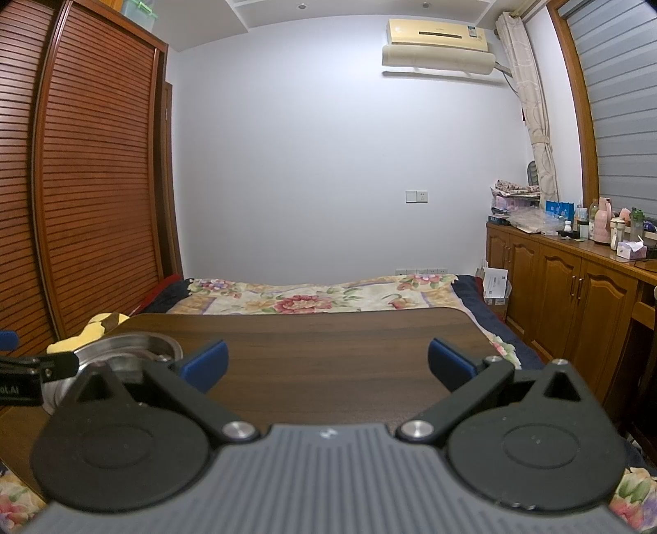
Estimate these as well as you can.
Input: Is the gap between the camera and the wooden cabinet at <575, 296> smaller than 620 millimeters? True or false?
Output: False.
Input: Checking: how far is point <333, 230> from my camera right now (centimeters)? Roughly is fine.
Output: 229
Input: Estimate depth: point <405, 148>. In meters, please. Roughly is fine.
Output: 2.10
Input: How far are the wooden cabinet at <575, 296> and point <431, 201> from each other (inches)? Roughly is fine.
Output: 52
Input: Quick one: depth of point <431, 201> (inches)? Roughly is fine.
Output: 86
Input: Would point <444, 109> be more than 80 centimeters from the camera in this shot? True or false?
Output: True.
